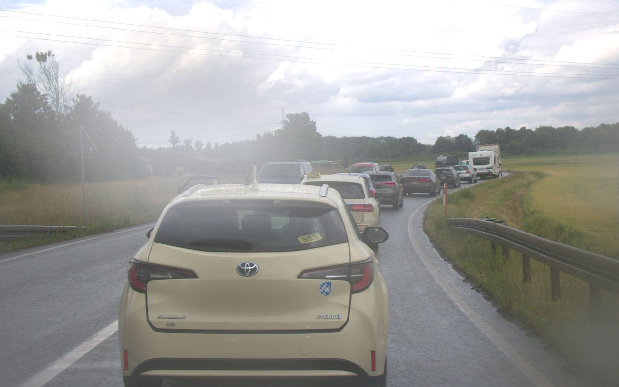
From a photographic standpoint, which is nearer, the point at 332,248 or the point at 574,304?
the point at 332,248

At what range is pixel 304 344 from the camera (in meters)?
6.34

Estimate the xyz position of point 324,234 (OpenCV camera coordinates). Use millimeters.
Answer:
(108, 282, 7006)

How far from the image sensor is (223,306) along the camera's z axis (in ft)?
20.9

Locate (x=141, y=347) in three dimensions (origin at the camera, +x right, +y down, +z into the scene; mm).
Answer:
(-965, 909, 6420)

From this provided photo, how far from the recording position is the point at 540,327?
10815mm

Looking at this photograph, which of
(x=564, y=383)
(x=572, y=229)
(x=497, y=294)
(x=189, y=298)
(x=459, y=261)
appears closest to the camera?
(x=189, y=298)

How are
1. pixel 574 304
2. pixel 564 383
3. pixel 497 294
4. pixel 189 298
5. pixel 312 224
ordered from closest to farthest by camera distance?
pixel 189 298
pixel 312 224
pixel 564 383
pixel 574 304
pixel 497 294

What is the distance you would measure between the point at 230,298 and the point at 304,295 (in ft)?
1.42

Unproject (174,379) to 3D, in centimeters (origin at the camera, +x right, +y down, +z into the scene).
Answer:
(-78, 110, 647)

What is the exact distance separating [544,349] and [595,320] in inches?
42.4

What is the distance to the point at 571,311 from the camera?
1169 centimetres

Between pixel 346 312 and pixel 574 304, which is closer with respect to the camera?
pixel 346 312

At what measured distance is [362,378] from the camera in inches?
254

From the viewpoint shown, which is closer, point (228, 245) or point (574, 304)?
point (228, 245)

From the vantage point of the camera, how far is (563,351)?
9365 millimetres

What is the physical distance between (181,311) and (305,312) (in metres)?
0.73

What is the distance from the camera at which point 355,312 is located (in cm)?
648

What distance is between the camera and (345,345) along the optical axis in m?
6.37

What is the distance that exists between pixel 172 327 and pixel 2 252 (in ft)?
48.7

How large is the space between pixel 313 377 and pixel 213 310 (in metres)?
0.70

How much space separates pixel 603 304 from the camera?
10.6 meters

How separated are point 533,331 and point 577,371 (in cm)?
218
